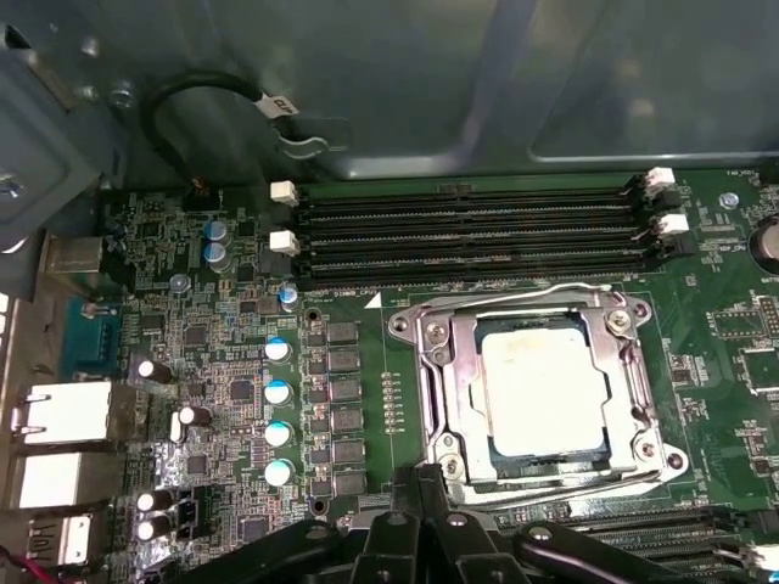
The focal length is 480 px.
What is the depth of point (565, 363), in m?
0.174
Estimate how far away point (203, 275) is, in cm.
18.5
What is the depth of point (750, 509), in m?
0.169
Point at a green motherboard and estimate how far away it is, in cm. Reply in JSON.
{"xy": [233, 353], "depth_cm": 17.7}
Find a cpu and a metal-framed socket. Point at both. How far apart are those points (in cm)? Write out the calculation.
Cpu: pixel (542, 383), depth ≈ 17.1 cm
Metal-framed socket: pixel (426, 366), depth ≈ 17.5 cm
Gap across the image ≈ 4.1 cm
Depth gap = 17.5 - 17.1 = 0.4 cm
Straight-line distance = √(gap across the image² + depth gap²) = √(4.1² + 0.4²) = 4.1 cm
